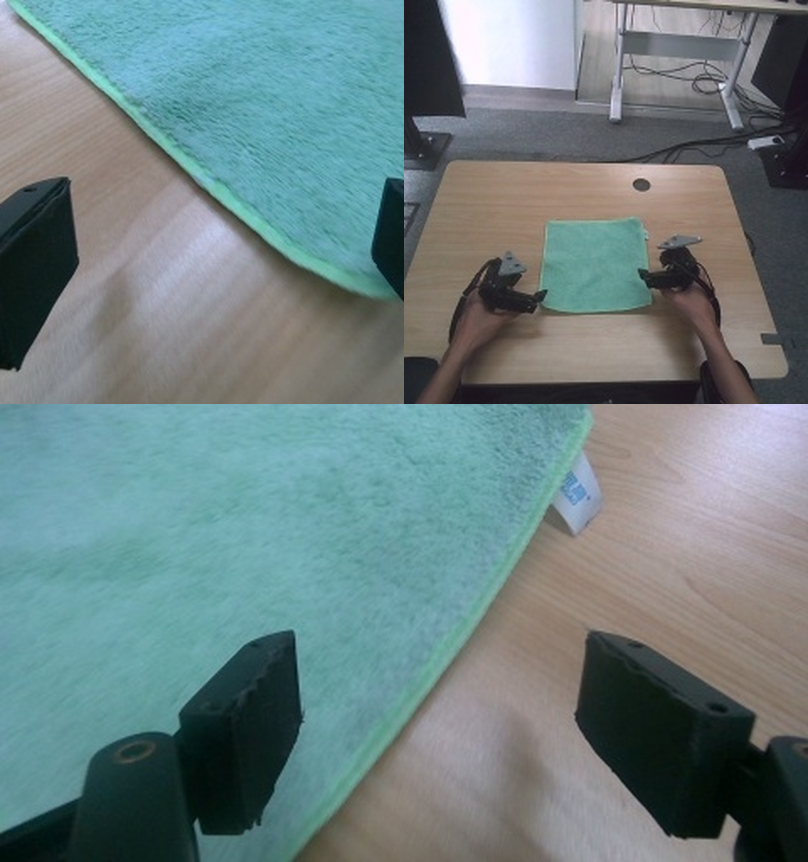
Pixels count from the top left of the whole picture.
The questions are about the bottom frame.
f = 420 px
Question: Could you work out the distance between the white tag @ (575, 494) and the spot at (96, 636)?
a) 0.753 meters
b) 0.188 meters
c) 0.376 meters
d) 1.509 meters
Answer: b)

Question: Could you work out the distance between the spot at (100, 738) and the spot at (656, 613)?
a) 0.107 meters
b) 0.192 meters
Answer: b)

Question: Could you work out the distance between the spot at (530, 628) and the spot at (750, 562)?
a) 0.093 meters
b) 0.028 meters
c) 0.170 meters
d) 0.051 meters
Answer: a)

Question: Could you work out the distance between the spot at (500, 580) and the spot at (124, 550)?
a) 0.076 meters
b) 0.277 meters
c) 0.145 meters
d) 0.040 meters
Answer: c)

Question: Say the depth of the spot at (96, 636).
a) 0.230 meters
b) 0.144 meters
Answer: b)

